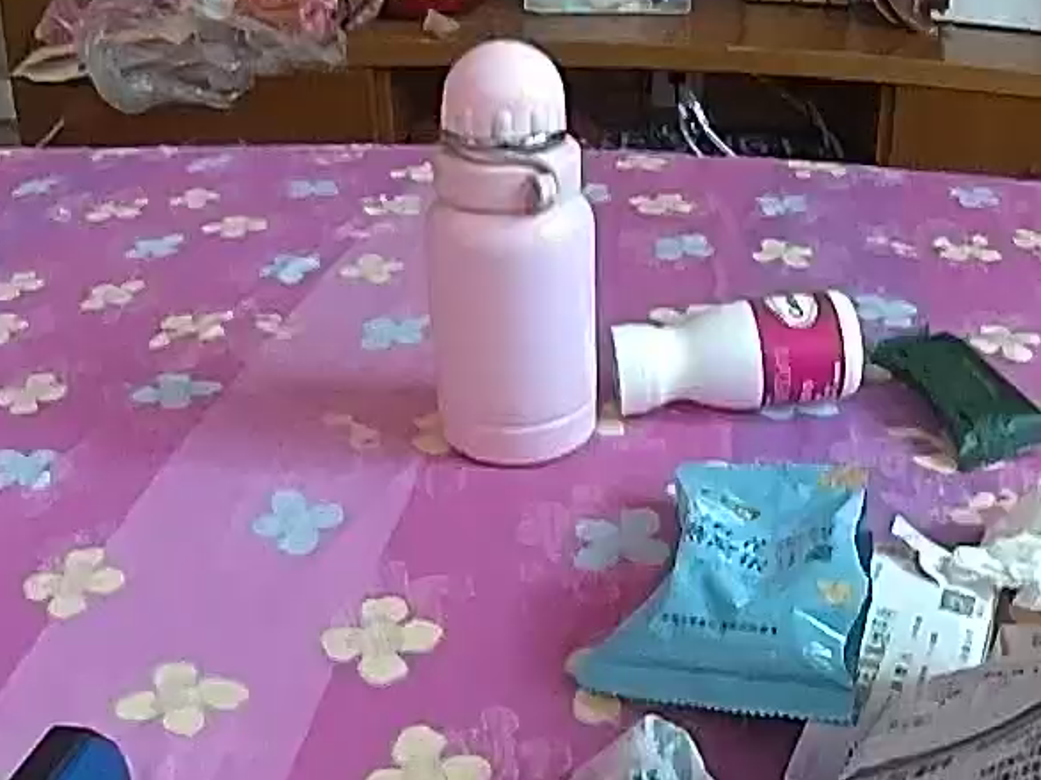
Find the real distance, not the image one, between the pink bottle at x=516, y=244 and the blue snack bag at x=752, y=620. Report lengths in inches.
roughly 6.7 inches
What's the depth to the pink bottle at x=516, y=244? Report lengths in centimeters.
roughly 40.7 centimeters
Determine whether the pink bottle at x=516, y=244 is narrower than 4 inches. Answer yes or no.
yes
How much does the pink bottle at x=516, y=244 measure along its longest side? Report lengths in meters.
roughly 0.171 meters
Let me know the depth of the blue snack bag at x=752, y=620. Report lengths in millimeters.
roughly 322 millimeters
